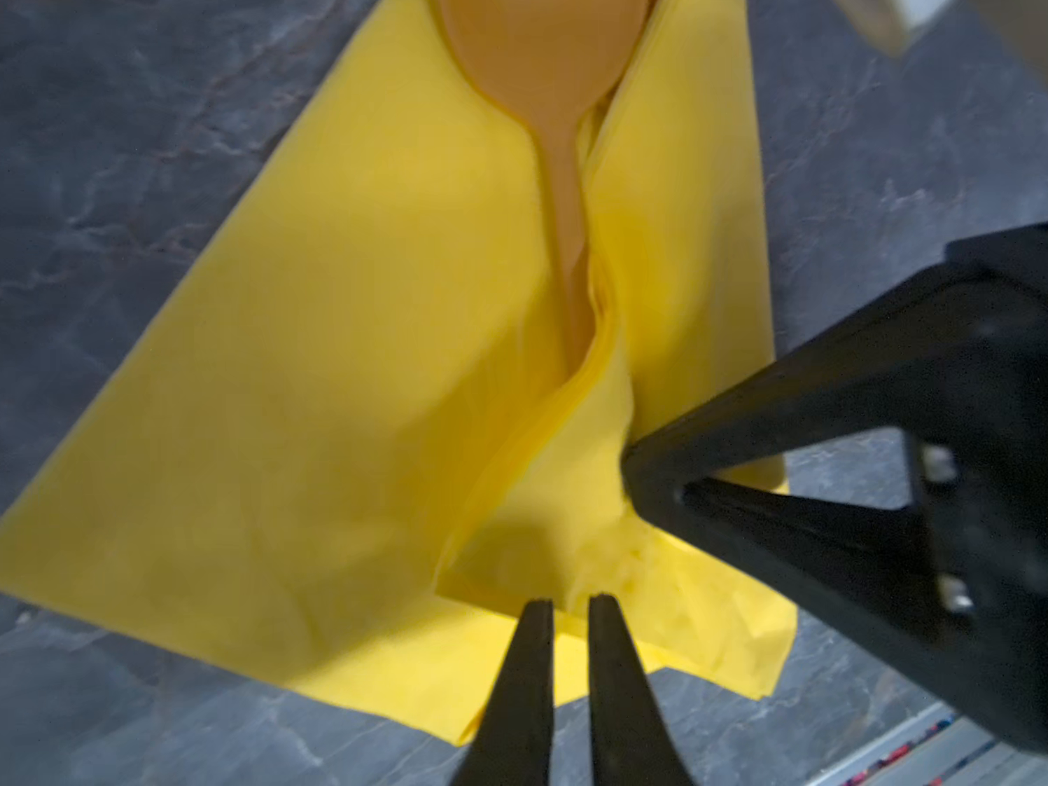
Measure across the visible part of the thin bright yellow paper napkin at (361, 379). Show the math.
Actual size ≈ 13.8 cm
Endpoints: (337, 62), (388, 716)
Size in pixels = √((388 - 337)² + (716 - 62)²) = 656 px
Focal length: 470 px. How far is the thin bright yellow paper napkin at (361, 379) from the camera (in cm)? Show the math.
Depth = focal length · actual size / size in pixels = 470 · 13.8 / 656 = 9.9 cm
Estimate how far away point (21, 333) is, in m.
0.083
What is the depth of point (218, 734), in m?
0.105
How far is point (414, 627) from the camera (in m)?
0.112
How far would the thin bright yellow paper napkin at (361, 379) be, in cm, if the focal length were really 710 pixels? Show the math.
Depth = focal length · actual size / size in pixels = 710 · 13.8 / 656 = 14.9 cm
